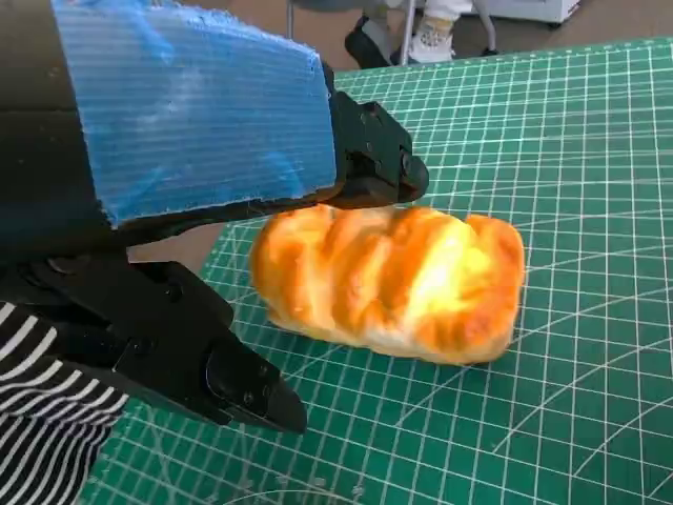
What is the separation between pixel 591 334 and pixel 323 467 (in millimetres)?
114

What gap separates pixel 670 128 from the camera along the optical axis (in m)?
0.191

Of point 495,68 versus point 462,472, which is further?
point 495,68

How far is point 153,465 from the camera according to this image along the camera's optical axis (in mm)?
183

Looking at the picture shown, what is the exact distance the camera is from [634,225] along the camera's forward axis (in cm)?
17.1

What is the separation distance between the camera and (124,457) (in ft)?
0.625

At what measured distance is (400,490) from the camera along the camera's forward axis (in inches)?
5.74

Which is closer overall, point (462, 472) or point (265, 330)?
point (462, 472)

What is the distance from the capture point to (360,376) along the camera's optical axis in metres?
0.175

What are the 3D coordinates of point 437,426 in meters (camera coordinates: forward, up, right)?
(0.153, -0.064, 0.038)

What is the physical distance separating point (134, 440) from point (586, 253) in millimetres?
220

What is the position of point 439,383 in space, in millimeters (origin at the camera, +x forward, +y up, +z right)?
(162, -50, 41)

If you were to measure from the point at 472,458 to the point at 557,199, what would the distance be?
121 millimetres

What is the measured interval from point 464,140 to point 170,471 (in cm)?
22.1

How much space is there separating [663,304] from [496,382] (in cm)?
6.7

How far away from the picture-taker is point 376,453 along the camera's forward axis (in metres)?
0.155

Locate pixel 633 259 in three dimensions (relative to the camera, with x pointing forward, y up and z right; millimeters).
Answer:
(164, -2, 119)

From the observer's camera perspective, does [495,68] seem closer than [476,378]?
No

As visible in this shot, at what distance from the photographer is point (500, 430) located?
0.146 metres

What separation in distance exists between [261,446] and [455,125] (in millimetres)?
197

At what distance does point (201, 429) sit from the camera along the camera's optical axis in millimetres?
185
